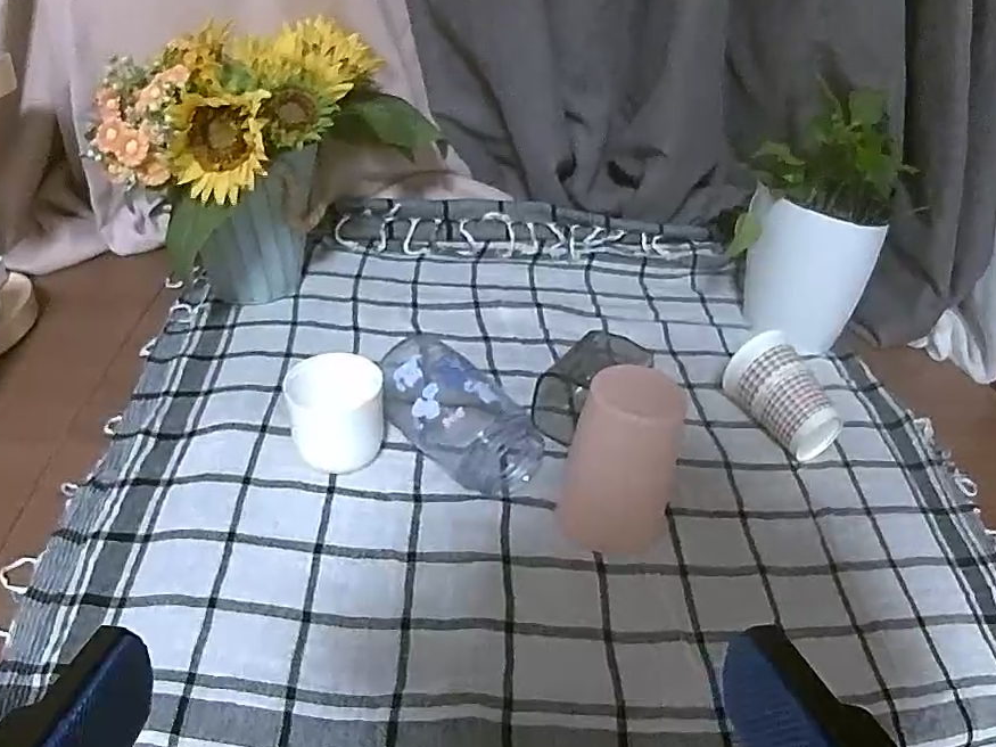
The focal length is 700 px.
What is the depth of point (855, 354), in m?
0.631
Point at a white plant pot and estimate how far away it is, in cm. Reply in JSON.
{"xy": [814, 268], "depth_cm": 57.3}
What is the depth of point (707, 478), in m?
0.497
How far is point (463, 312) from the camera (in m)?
0.666
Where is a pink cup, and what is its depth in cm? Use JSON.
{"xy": [620, 457], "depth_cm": 39.7}
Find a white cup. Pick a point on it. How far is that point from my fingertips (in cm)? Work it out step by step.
Where the fingertips would meet: pixel (434, 616), depth ≈ 13.1 cm
White cup: pixel (334, 410), depth ≈ 45.0 cm
Ahead = object depth − fingertip depth = 45.0 − 13.1 = 31.9 cm
Right of the fingertips ≈ -6.6 cm
Down from the fingertips ≈ -5.0 cm
Total distance = √(ahead² + right² + down²) = √(31.9² + (-6.6)² + (-5.0)²) = 33.0 cm
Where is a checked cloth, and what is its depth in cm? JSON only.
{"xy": [445, 629], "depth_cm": 39.4}
